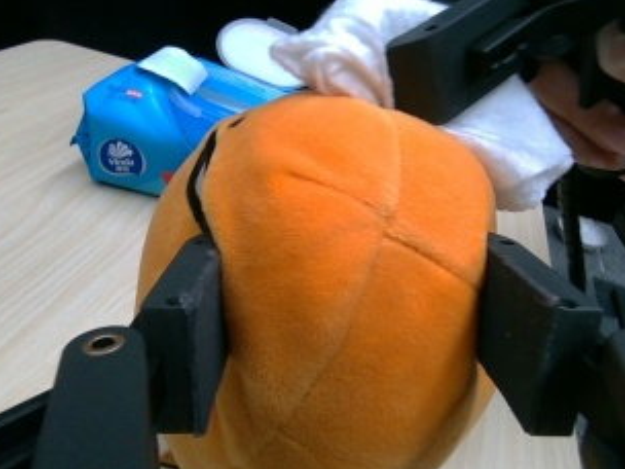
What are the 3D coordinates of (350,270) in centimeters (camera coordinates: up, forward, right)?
(-0.6, 7.7, 0.7)

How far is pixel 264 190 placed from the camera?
0.082 m

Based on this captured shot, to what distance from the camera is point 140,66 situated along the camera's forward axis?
0.317 m

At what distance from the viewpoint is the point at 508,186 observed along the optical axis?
11.6cm

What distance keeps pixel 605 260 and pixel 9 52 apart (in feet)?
5.307

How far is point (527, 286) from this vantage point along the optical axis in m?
0.071

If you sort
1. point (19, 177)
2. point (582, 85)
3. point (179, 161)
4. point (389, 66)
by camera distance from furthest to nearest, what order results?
point (19, 177) > point (179, 161) > point (582, 85) > point (389, 66)

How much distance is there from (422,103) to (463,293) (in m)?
0.048

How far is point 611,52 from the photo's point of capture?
0.129 meters

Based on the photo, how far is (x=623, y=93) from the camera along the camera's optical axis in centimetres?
16.6

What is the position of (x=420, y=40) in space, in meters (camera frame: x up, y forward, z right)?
(0.042, 0.096, 0.023)

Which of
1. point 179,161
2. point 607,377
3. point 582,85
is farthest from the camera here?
point 179,161

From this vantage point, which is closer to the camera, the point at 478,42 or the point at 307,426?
the point at 307,426

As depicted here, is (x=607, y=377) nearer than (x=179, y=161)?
Yes

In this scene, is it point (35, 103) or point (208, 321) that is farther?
point (35, 103)

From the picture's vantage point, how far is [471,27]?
102mm

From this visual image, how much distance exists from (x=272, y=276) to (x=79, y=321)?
0.667 feet

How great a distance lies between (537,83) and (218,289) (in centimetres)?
15.3

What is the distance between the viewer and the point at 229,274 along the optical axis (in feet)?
0.273

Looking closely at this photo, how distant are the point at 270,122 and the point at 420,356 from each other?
5.2 cm

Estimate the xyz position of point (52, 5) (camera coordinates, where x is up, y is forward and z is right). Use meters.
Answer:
(0.542, 1.036, -0.615)

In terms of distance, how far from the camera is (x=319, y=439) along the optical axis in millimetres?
75
